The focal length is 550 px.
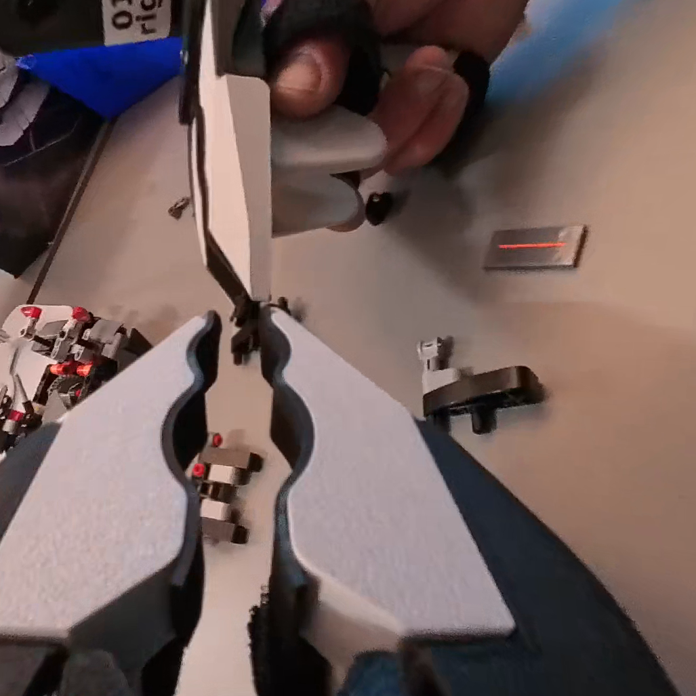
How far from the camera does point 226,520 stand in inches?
9.30

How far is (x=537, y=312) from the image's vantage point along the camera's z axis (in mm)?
210

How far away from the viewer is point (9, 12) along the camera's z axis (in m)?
0.192

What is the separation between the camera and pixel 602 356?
0.631ft

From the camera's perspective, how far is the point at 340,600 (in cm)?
6.6

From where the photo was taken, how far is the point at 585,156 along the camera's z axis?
0.749 ft

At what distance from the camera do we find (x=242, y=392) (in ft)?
0.905

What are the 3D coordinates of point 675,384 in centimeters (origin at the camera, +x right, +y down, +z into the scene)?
(9.0, 1.2, 17.9)

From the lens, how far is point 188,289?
1.129ft

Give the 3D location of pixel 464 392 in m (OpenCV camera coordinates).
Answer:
(0.036, 0.016, 0.196)
